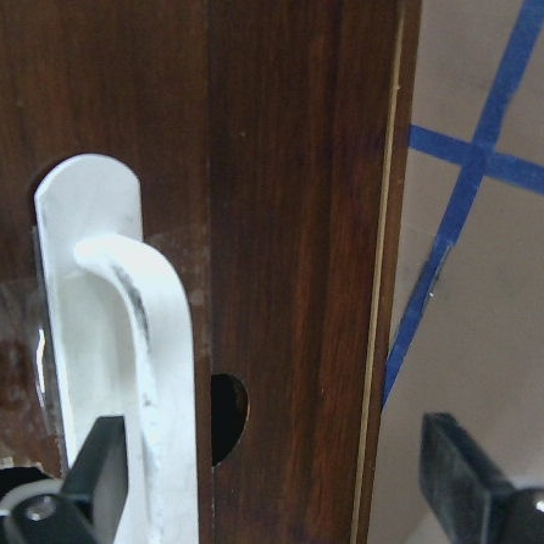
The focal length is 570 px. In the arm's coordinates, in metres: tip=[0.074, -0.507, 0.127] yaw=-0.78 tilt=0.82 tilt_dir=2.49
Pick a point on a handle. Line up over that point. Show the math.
Handle: pixel (137, 367)
Spot straight below the gripper: (484, 317)
Offset right in the picture ~ -0.010 m
Offset up in the picture ~ 0.028 m (as if seen from straight overhead; perspective puts the point's pixel below the landing spot)
Picture right, in the arm's axes = (cos(yaw), sin(yaw)) = (cos(-0.78), sin(-0.78)) = (0.711, -0.703)
Picture up, in the arm's axes = (-sin(yaw), cos(yaw)) = (0.703, 0.711)
Move = offset right * picture right + offset up * picture up = -0.010 * (0.711, -0.703) + 0.028 * (0.703, 0.711) = (0.013, 0.027) m
Goal = tip + move = (0.074, -0.507) + (0.013, 0.027) = (0.087, -0.480) m
Distance to move = sqrt(0.013**2 + 0.027**2) = 0.030 m
Lined up already (within 0.02 m)? 0.030 >= 0.02, so no
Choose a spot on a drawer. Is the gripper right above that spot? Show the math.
Drawer: pixel (297, 245)
Spot straight below the gripper: (484, 317)
Offset right in the picture ~ -0.043 m
Offset up in the picture ~ 0.036 m
Picture right, in the arm's axes = (cos(yaw), sin(yaw)) = (cos(-0.78), sin(-0.78)) = (0.711, -0.703)
Picture up, in the arm's axes = (-sin(yaw), cos(yaw)) = (0.703, 0.711)
Move = offset right * picture right + offset up * picture up = -0.043 * (0.711, -0.703) + 0.036 * (0.703, 0.711) = (-0.005, 0.056) m
Goal = tip + move = (0.074, -0.507) + (-0.005, 0.056) = (0.069, -0.451) m
Distance to move = sqrt((-0.005)**2 + 0.056**2) = 0.056 m
Lined up (within 0.02 m)? 0.056 >= 0.02, so no
